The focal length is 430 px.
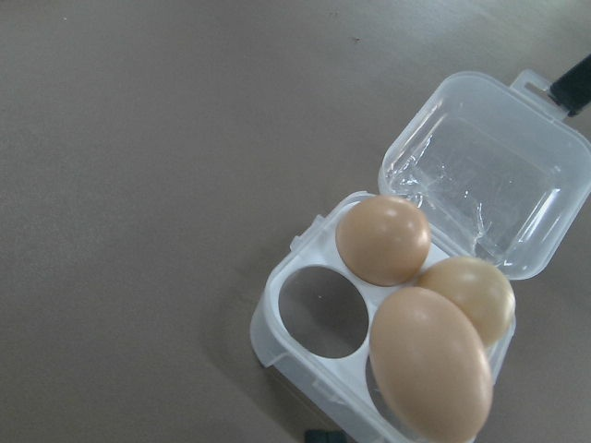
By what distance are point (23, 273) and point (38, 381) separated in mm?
47

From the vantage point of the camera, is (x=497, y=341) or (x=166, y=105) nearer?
(x=497, y=341)

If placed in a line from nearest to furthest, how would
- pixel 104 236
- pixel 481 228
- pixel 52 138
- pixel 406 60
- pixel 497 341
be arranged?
pixel 497 341 → pixel 104 236 → pixel 52 138 → pixel 481 228 → pixel 406 60

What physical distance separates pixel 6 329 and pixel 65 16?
0.213 metres

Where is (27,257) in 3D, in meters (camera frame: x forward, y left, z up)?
(0.185, 0.116, -0.014)

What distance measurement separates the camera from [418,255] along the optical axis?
185 millimetres

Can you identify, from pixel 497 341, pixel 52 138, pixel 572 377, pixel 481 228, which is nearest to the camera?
pixel 497 341

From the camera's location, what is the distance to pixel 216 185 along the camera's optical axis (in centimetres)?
24.1

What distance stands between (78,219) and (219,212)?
0.068m

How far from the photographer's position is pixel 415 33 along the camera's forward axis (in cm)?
43.6

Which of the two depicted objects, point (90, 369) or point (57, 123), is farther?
point (57, 123)

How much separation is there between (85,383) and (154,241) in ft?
0.229

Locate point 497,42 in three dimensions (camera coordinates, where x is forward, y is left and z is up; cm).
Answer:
(49.3, -23.1, 20.9)

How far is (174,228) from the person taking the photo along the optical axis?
21.7 cm

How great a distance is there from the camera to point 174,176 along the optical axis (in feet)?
0.771

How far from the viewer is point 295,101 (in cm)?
30.8

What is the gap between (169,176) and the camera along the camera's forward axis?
23.4cm

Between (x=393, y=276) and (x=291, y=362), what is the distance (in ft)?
0.188

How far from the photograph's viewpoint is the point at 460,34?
1.549 feet

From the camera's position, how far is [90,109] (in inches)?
9.55

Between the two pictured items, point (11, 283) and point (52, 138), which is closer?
point (11, 283)

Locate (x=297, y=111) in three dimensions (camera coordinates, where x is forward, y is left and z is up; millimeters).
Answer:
(302, -1, 80)

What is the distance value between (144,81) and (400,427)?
23.9 centimetres
